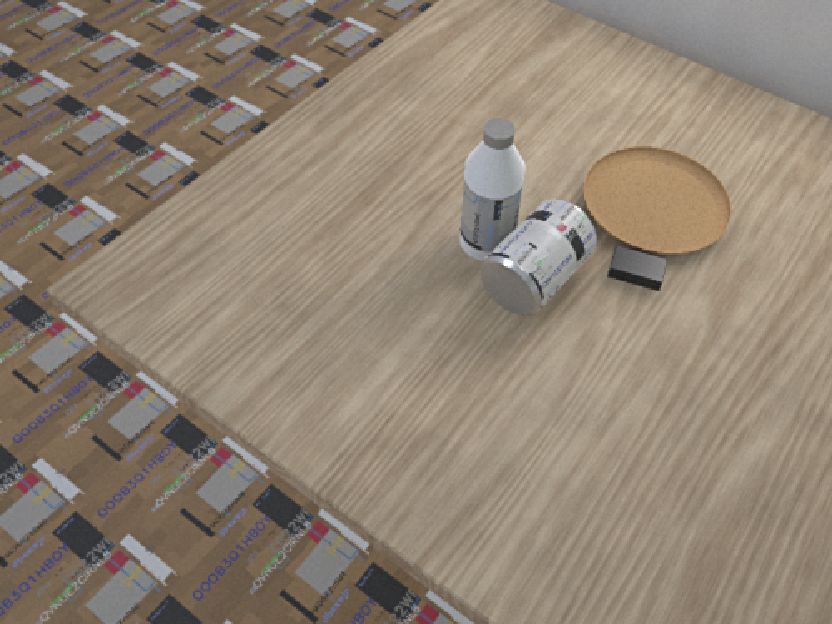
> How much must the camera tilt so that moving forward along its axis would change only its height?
36°
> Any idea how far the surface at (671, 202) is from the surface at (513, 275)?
26.0 centimeters
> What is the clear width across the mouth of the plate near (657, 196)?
16.5 centimeters
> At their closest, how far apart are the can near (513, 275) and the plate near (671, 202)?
4.1 centimeters
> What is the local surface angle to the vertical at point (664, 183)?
90°
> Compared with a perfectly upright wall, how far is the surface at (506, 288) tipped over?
0°
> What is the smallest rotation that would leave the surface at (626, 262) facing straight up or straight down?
1°
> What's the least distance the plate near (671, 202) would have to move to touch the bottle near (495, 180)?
9.0 centimeters
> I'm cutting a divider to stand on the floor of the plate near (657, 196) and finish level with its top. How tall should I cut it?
1.1 centimeters
